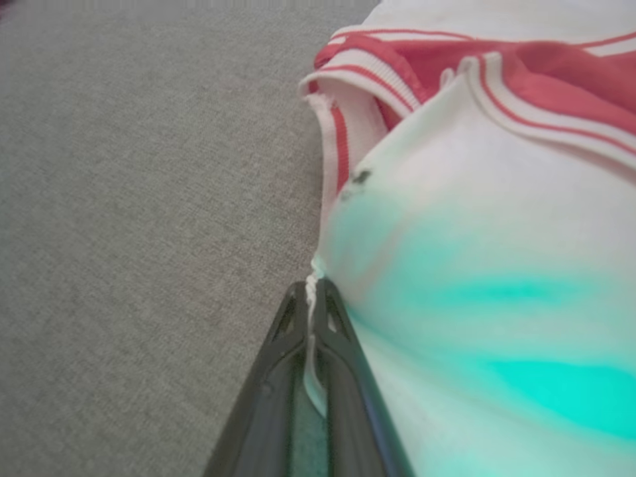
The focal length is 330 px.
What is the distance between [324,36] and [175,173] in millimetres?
105

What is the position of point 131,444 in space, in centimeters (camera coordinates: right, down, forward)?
(-5.1, 5.6, 8.2)

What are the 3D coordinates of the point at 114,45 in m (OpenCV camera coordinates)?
(-0.118, -0.112, 0.190)

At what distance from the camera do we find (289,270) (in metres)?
0.101

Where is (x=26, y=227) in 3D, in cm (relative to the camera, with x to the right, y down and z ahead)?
(-11.6, -0.5, 12.4)

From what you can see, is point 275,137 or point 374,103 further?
point 275,137

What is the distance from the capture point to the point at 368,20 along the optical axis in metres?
0.167

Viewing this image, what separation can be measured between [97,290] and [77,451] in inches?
1.93

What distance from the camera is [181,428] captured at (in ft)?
0.272

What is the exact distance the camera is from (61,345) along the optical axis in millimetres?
98

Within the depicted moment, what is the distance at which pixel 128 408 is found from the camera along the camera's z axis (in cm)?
8.7

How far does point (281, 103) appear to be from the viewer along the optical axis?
14.2 cm

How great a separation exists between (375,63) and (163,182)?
0.086m

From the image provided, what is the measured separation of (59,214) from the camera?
12.5 cm

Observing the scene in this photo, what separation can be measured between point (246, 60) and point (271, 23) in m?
0.038

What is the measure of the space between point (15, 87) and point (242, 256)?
0.618 feet

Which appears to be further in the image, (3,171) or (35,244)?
(3,171)

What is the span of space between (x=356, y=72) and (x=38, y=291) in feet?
0.427

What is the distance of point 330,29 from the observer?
0.175 metres

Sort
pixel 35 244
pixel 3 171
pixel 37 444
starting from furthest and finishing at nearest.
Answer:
1. pixel 3 171
2. pixel 35 244
3. pixel 37 444

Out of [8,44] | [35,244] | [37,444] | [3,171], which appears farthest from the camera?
[8,44]

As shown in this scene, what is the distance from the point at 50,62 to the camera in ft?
0.622

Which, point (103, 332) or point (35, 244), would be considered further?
point (35, 244)
